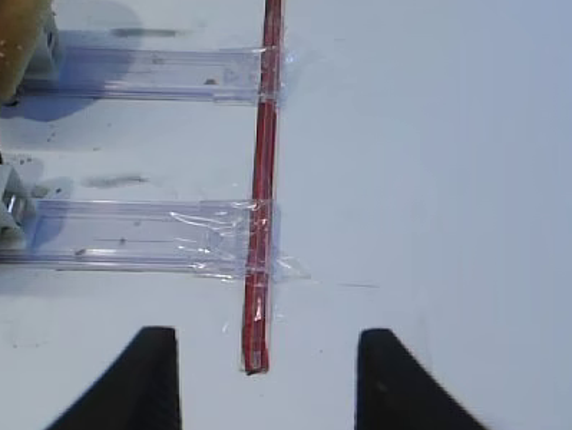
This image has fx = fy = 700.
<question>What's the as-the-crow-flies distance from point (x=554, y=218) to point (x=240, y=26) in inches?</question>
<answer>8.2 inches</answer>
<question>What's the as-the-crow-flies distance from point (x=382, y=283) to point (x=558, y=301) in inches?</question>
<answer>3.1 inches</answer>
<question>What's the as-the-crow-flies distance from point (x=145, y=244) to point (x=13, y=290) in inches?</question>
<answer>2.4 inches</answer>
<question>Find which of point (x=13, y=290) and point (x=240, y=26) lies farther from the camera.</question>
<answer>Point (x=240, y=26)</answer>
<question>Say the depth of point (x=145, y=244). Answer in inches.</question>
<answer>13.1 inches</answer>
<question>At what distance from the camera does point (x=265, y=285) appear in inches?</question>
<answer>12.6 inches</answer>
<question>Tell me the distance between the camera and point (x=554, y=218). Answer in inches.</question>
<answer>13.5 inches</answer>
